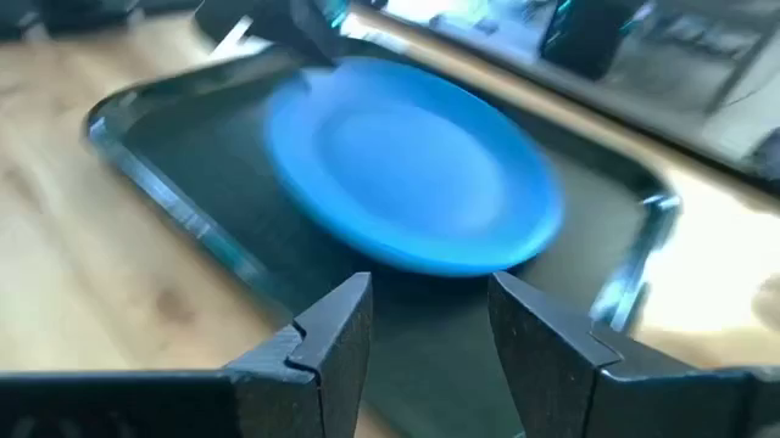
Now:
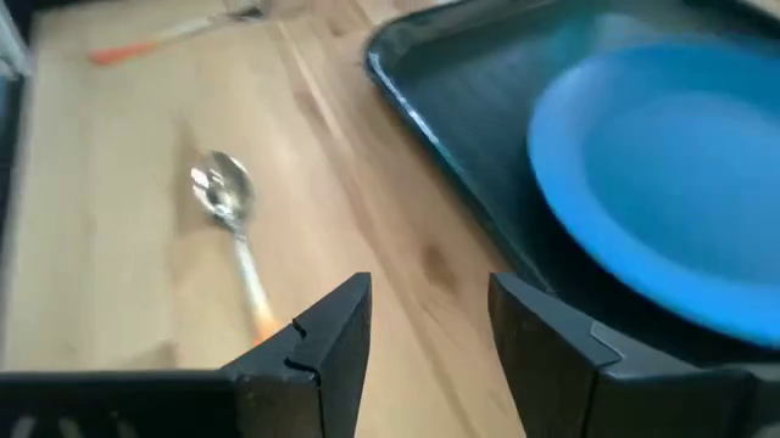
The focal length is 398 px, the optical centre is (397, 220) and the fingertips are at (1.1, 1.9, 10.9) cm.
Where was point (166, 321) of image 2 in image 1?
out of view
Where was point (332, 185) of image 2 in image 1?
[42, 256]
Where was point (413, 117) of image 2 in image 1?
[148, 178]
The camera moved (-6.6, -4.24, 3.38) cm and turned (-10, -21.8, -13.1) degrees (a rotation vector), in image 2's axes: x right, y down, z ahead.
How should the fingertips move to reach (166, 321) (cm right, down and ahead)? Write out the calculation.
Match in image 1: out of view, so can't triangulate
Depth: about 23.2 cm
Right of the camera: about -13.7 cm
Down from the camera: about 6.0 cm
Offset = (right, down, depth) - fingertips = (-13.7, 6.0, 23.2) - (1.1, 1.9, 10.9) = (-14.8, 4.1, 12.3) cm
If I closed now, would that point be between the fingertips? no
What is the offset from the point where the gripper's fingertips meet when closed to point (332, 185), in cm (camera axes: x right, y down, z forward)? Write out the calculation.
Match in image 1: (42, 256)
Lens distortion: small
With the camera's turn undone = (42, 256) rotated by (10, 21.8, 13.1) degrees = (257, 135)
Parallax in x = 257 - 332 = -75 px
Pixels from centre = 257 - 397 = -140 px
Depth = (focal length * move right - pixels from centre * move ahead) / parallax = (398 * (-6.6) - (-140) * 3.38) / (-75) = (-2626.8 - (-473.2)) / (-75) = -2153.6 / (-75) = 28.7 cm
Right of the camera = (x - centre x) * depth / focal length = (332 - 397) * 28.7 / 398 = -4.7 cm
Down from the camera = (y - centre y) * depth / focal length = (185 - 220) * 28.7 / 398 = -2.5 cm
Offset = (right, down, depth) - fingertips = (-4.7, -2.5, 28.7) - (1.1, 1.9, 10.9) = (-5.8, -4.4, 17.8) cm
If I closed now, would that point be between the fingertips? no
